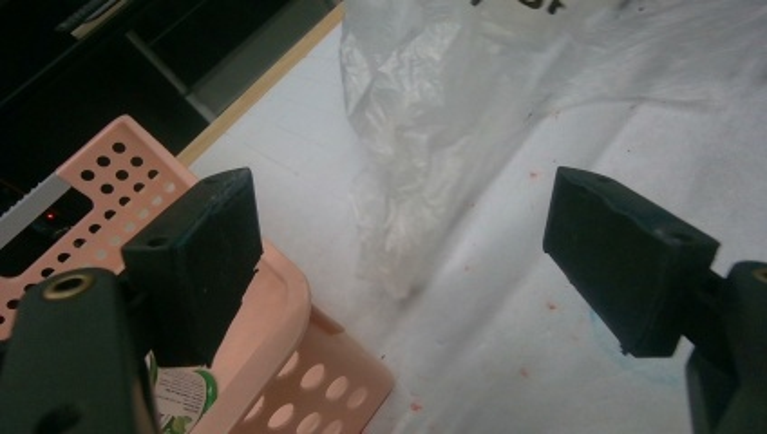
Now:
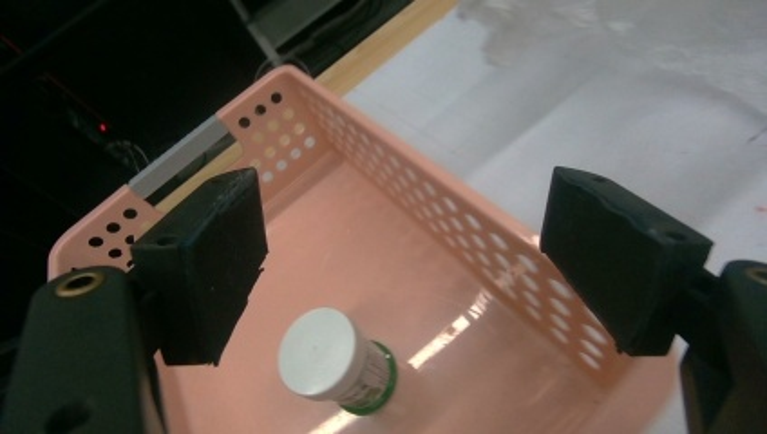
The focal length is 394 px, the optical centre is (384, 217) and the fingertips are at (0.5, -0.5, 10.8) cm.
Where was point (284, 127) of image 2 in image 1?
[135, 176]
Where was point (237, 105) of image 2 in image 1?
[77, 158]
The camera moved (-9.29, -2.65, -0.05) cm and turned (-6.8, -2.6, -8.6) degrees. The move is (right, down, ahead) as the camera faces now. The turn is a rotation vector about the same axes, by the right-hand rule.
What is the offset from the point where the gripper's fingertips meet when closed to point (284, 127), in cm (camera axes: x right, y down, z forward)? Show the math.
In image 1: (135, 176)
Lens distortion: small
With the camera's turn undone = (135, 176) rotated by (6.8, 2.6, 8.6) degrees = (166, 94)
Shift in x = 166 - 284 = -118 px
Pixels from centre = 166 - 384 = -218 px
Depth = (focal length * move right - pixels from centre * move ahead) / shift = (394 * (-9.29) - (-218) * (-0.05)) / (-118) = (-3660.26 - 10.9) / (-118) = -3671.16 / (-118) = 31.1 cm
Right of the camera = (x - centre x) * depth / focal length = (284 - 384) * 31.1 / 394 = -7.9 cm
Down from the camera = (y - centre y) * depth / focal length = (127 - 217) * 31.1 / 394 = -7.1 cm
Offset = (right, down, depth) - fingertips = (-7.9, -7.1, 31.1) - (0.5, -0.5, 10.8) = (-8.4, -6.6, 20.3) cm
Would the fingertips close on that exact spot? no
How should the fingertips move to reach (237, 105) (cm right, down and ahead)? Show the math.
In image 1: (77, 158)
Lens distortion: small
With the camera's turn undone = (77, 158) rotated by (6.8, 2.6, 8.6) degrees = (111, 68)
Shift in x = 111 - 237 = -126 px
Pixels from centre = 111 - 384 = -273 px
Depth = (focal length * move right - pixels from centre * move ahead) / shift = (394 * (-9.29) - (-273) * (-0.05)) / (-126) = (-3660.26 - 13.65) / (-126) = -3673.91 / (-126) = 29.2 cm
Right of the camera = (x - centre x) * depth / focal length = (237 - 384) * 29.2 / 394 = -10.9 cm
Down from the camera = (y - centre y) * depth / focal length = (105 - 217) * 29.2 / 394 = -8.3 cm
Offset = (right, down, depth) - fingertips = (-10.9, -8.3, 29.2) - (0.5, -0.5, 10.8) = (-11.4, -7.8, 18.4) cm
Would the fingertips close on that exact spot? no
